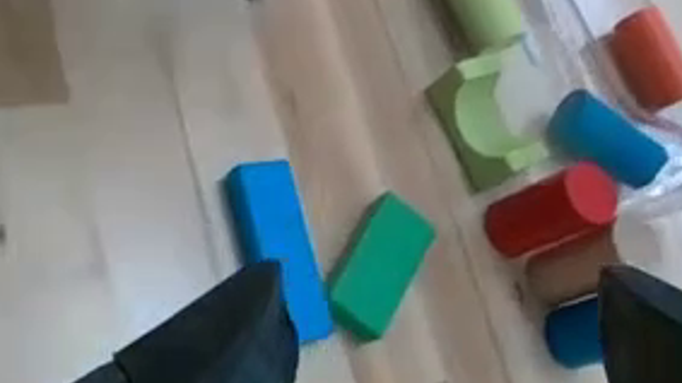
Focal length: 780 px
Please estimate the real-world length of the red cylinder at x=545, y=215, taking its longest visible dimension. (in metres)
~0.065 metres
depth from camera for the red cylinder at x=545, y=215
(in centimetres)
~35.5 centimetres
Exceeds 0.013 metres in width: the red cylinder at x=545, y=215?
yes
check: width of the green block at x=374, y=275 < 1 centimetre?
no
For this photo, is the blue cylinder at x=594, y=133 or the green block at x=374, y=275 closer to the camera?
the green block
